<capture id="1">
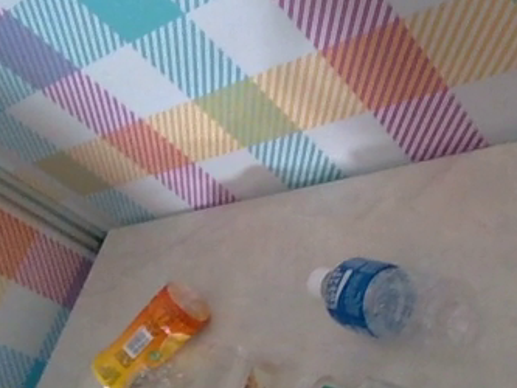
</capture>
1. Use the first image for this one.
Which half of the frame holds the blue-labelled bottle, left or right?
right
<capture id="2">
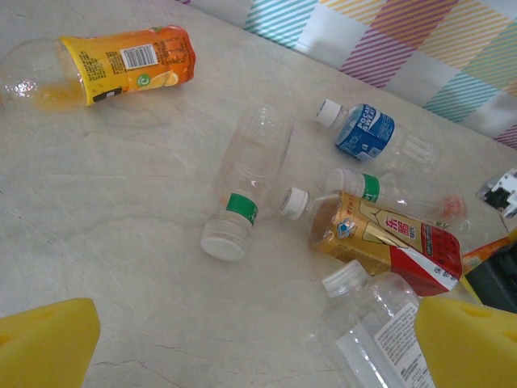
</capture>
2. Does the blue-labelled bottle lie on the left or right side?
right
